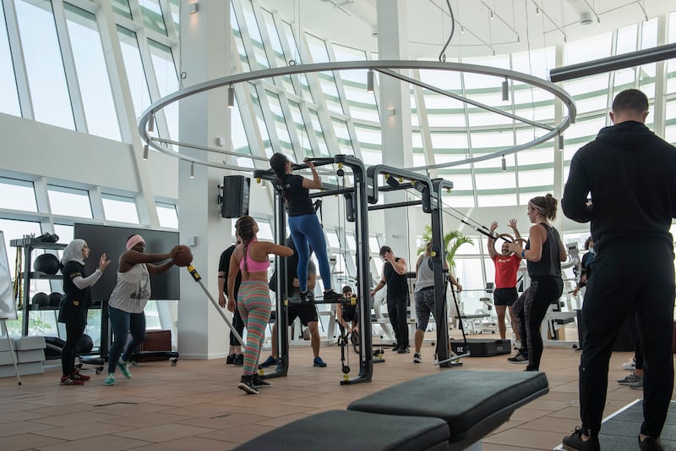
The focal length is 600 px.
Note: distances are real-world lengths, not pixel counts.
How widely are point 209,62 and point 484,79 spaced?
506 inches

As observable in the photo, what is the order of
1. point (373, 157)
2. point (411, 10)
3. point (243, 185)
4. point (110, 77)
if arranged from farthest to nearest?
point (373, 157) > point (411, 10) > point (110, 77) > point (243, 185)

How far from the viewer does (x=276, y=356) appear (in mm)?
6461

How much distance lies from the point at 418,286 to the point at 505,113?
2.39 metres

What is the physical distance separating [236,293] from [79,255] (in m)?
1.95

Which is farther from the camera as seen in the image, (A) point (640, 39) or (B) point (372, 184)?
(A) point (640, 39)

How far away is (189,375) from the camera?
6.59m

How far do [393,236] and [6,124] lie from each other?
23.9 feet

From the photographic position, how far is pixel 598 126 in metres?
18.3

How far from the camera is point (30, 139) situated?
902 centimetres

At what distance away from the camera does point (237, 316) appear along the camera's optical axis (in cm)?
763

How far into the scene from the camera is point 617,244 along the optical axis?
259 centimetres

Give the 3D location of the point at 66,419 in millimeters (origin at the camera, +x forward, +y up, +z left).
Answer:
(4051, -1304, 1830)

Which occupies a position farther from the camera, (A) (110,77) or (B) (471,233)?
(B) (471,233)

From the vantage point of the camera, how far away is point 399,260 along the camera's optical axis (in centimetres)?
810

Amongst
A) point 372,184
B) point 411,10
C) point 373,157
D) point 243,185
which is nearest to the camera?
point 372,184

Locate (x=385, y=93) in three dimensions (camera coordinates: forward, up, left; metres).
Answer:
(13.09, 2.87, -1.04)

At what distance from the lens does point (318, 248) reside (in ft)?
19.2

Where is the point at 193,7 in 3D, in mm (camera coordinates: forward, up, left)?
(9156, 3320, 2194)

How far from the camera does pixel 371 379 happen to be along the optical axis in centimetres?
563

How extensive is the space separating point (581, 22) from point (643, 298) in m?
15.0

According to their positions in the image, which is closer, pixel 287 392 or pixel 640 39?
pixel 287 392

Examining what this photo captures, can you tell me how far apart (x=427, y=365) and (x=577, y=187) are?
4.46 meters
